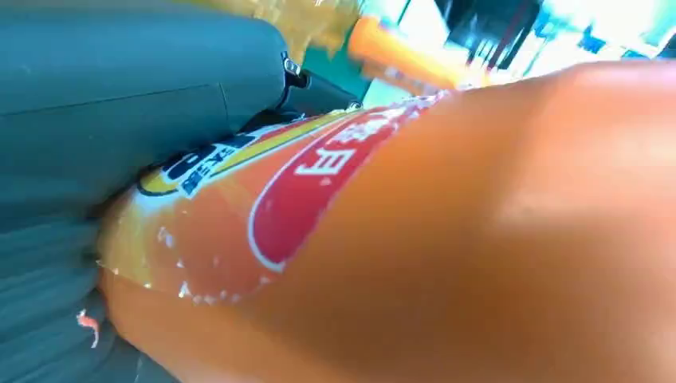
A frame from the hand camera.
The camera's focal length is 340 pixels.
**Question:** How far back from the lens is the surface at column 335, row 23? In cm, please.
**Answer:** 52.4 cm

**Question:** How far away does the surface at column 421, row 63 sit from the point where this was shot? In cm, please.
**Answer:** 54.3 cm

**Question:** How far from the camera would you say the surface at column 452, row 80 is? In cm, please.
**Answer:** 53.6 cm

